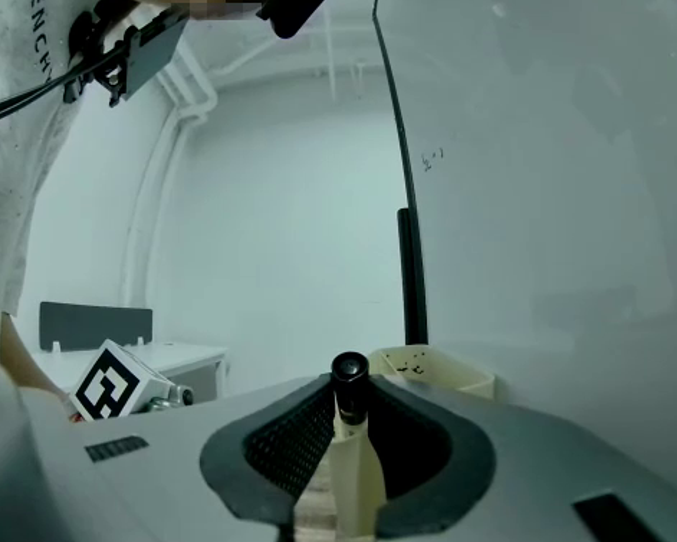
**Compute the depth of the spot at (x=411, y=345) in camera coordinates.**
22.3 cm

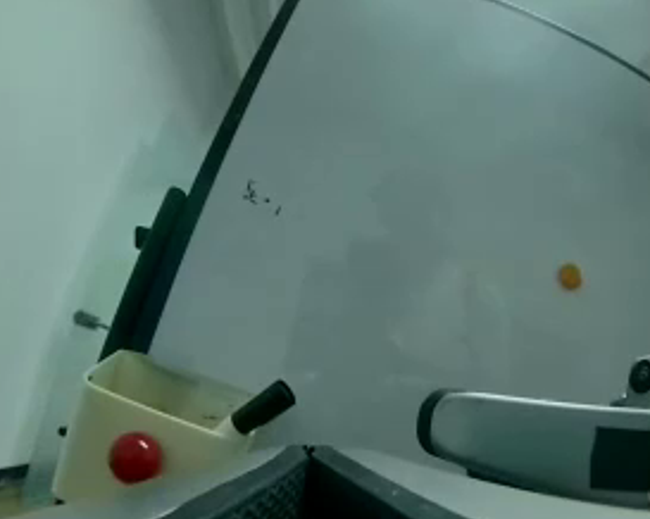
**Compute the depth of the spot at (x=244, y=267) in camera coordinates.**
34.6 cm

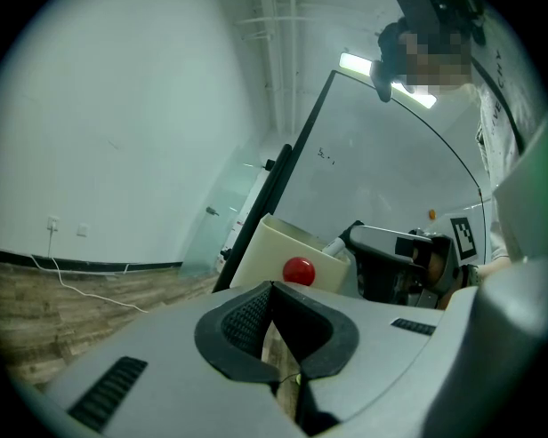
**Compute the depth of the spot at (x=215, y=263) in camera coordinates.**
236.1 cm

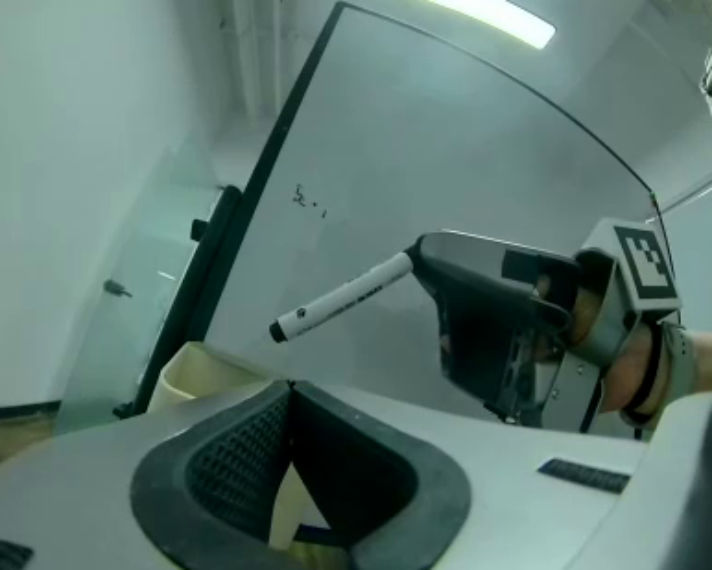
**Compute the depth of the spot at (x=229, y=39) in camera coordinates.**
172.9 cm

